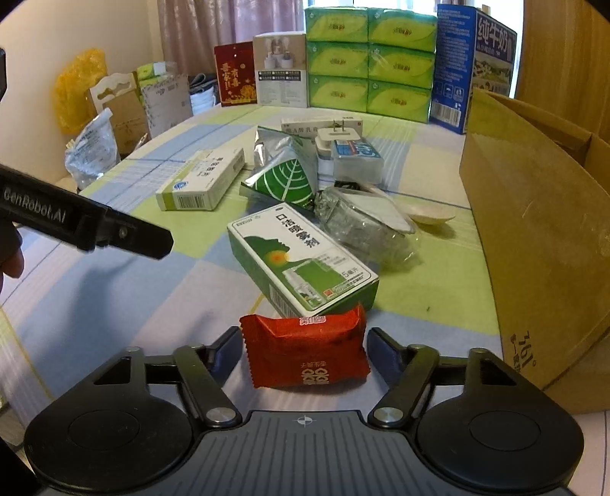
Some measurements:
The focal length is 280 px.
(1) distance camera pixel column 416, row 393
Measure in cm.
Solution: approximately 6.5 cm
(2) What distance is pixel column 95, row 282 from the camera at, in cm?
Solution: approximately 21.6 cm
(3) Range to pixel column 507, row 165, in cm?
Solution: approximately 17.9 cm
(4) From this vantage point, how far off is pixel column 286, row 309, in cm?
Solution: approximately 17.4 cm
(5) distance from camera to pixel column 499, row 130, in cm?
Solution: approximately 19.1 cm
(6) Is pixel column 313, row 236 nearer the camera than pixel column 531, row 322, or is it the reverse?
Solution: pixel column 531, row 322
